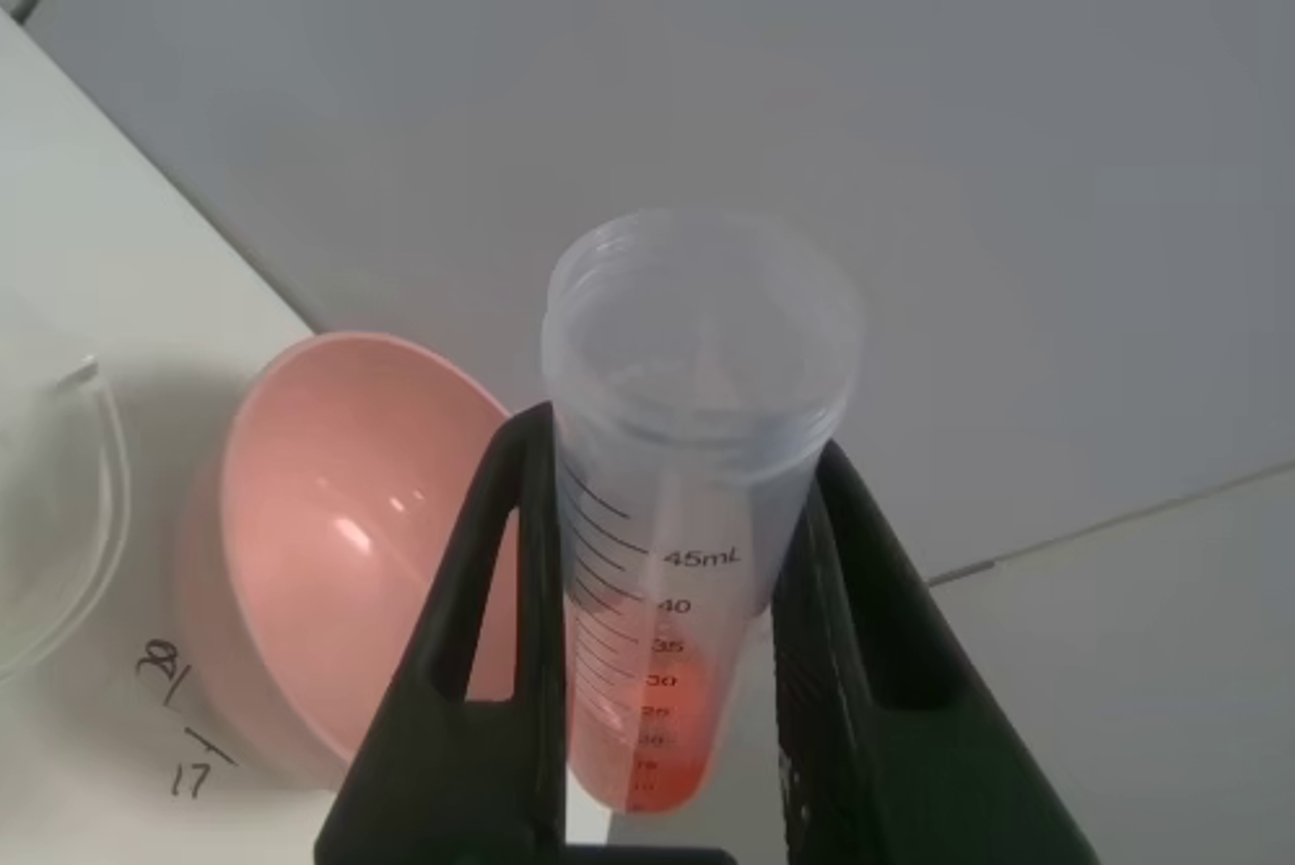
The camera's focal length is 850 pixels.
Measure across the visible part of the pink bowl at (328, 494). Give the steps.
Physical span ~ 12.8 cm
Edge pixels: (230, 724), (398, 338)
Span in pixels = sqrt((398 - 230)**2 + (724 - 338)**2) = 421 px
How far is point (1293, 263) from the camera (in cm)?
28.0
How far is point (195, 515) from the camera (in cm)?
22.4
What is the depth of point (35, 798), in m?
0.211
